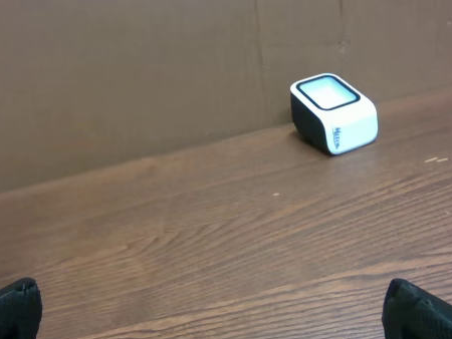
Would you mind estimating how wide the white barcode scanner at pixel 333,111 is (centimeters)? It measures about 11.9 centimeters.
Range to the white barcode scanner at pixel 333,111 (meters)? The depth is 0.470 meters.
